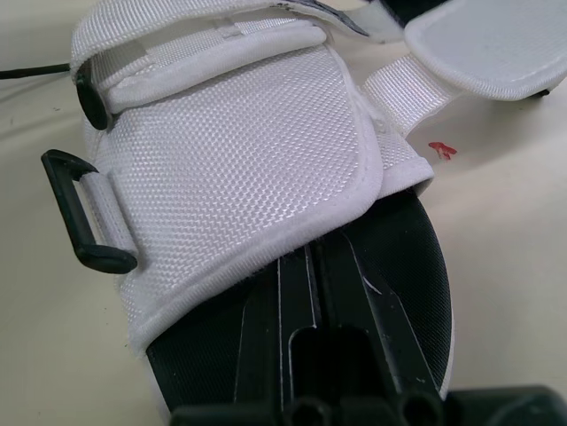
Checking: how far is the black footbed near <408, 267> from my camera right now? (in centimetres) 9.4 centimetres
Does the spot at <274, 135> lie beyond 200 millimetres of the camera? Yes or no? no
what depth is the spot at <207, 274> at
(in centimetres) 8.2 centimetres
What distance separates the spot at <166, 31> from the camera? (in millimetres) 104 millimetres
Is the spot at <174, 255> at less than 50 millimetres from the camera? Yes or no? no
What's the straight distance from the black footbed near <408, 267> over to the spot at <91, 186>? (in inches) 3.5 inches
